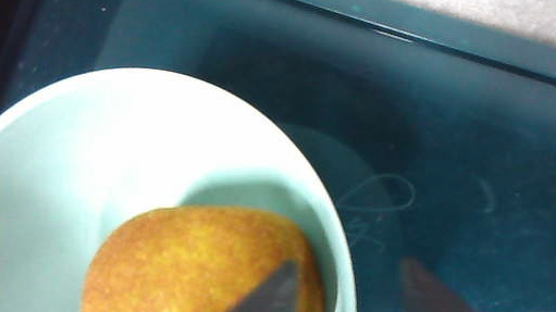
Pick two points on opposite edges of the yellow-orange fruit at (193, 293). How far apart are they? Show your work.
True size ≈ 6.8 cm
Edges: (81, 301), (321, 284)
Size in the image = √((321 - 81)² + (301 - 284)²) = 241 px
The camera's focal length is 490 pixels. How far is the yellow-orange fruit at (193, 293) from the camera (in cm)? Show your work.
Distance from the camera = focal length × true size / size in the image = 490 × 6.8 / 241 = 13.8 cm
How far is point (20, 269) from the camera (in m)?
0.15
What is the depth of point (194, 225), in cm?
13.7
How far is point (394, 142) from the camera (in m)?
0.17
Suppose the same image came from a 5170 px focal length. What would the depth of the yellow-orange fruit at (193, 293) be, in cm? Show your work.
Distance from the camera = focal length × true size / size in the image = 5170 × 6.8 / 241 = 145.9 cm
